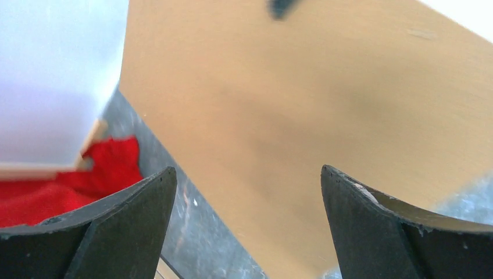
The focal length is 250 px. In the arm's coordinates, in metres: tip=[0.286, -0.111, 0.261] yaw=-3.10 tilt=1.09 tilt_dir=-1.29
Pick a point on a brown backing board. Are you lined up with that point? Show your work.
Brown backing board: at (348, 86)
Where the gripper would land, going straight down: (319, 175)
Offset right in the image ≈ 0.057 m
Offset up in the image ≈ 0.062 m
Image right, in the arm's axes = (cos(yaw), sin(yaw)) = (cos(-3.10), sin(-3.10)) = (-0.999, -0.042)
Image up, in the arm's axes = (-sin(yaw), cos(yaw)) = (0.042, -0.999)
Move = offset right · image right + offset up · image up = 0.057 · (-0.999, -0.042) + 0.062 · (0.042, -0.999) = (-0.054, -0.064) m
New position = tip + move = (0.286, -0.111) + (-0.054, -0.064) = (0.232, -0.175) m
Length of the move = √((-0.054)² + (-0.064)²) = 0.084 m
Lined up (within 0.02 m)? 0.084 ≥ 0.02, so no
